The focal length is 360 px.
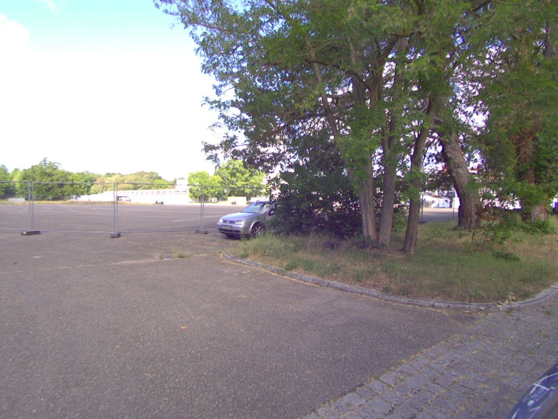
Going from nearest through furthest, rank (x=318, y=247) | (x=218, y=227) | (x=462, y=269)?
1. (x=462, y=269)
2. (x=318, y=247)
3. (x=218, y=227)

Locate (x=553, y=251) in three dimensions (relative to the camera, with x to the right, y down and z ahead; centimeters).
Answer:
(747, 111, 1059)

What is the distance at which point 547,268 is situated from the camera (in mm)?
7755

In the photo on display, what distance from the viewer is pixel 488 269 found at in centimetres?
736

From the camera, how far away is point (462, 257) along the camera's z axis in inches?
339

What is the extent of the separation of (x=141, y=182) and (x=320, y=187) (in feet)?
24.7

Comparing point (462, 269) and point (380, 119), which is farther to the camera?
point (462, 269)

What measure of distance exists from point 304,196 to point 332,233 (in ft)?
4.82

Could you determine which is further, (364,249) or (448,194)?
(448,194)

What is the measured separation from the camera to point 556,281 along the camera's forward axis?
730 centimetres

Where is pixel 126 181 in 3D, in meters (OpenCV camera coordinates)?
(-5.74, -1.00, 13.34)

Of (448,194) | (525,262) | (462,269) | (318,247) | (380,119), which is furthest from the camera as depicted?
(448,194)

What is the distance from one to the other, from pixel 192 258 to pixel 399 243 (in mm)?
6527

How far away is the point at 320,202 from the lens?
10.4 meters

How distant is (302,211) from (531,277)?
6016mm

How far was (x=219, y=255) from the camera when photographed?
9.92 meters

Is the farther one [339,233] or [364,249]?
[339,233]

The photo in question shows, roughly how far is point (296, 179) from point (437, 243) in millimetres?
5098

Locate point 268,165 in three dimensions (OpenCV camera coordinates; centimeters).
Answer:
(-56, -215, 1824)

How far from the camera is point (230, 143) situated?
10.9 meters

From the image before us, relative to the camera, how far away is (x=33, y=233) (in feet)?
43.7

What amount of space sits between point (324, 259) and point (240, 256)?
2.08m

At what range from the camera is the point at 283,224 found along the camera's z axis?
11.2 meters
